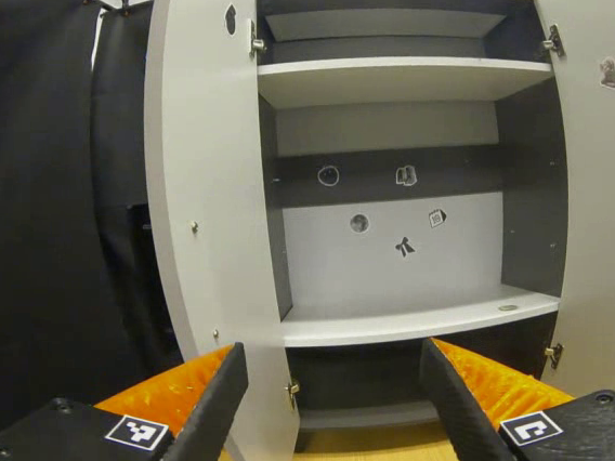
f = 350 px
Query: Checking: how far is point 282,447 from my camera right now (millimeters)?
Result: 384 mm.
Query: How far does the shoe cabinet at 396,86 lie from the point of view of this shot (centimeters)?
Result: 48.1 cm.
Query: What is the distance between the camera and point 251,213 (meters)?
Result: 0.386 m.
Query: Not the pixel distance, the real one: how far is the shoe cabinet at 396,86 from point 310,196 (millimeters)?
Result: 308 mm.
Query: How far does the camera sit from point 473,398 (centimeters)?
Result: 9.0 cm.
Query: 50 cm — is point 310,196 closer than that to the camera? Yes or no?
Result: No.
